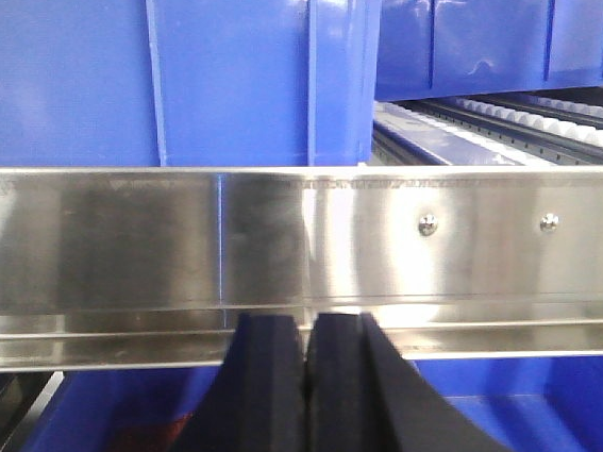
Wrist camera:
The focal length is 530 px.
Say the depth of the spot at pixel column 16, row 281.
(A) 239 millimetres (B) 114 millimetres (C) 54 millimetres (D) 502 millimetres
A
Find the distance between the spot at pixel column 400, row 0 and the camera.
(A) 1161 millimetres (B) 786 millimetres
B
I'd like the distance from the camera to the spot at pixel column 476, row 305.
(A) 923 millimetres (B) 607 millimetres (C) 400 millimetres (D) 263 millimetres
D
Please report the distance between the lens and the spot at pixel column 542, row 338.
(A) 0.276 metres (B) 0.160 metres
A
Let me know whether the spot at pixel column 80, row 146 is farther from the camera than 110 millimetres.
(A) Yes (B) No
A
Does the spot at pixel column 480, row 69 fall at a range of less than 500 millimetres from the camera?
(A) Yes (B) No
B
